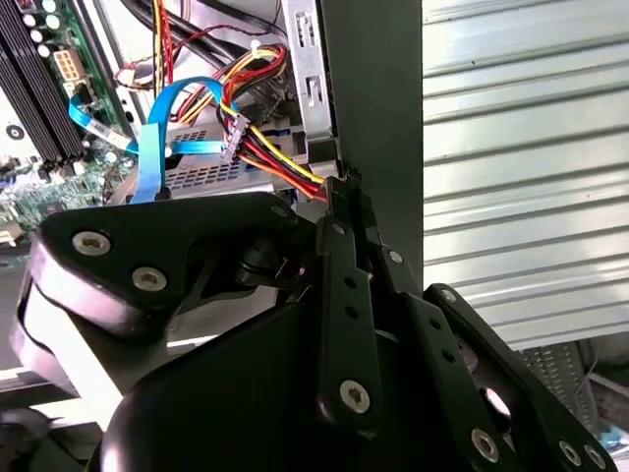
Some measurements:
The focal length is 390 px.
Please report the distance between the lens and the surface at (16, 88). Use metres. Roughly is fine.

0.28 metres.

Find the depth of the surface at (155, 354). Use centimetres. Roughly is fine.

7 centimetres.

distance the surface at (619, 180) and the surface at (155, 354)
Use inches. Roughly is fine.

18 inches.

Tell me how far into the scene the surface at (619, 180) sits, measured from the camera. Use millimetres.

385 millimetres.

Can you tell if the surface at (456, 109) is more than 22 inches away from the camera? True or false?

False.

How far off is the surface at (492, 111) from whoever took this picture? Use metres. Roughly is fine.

0.34 metres.

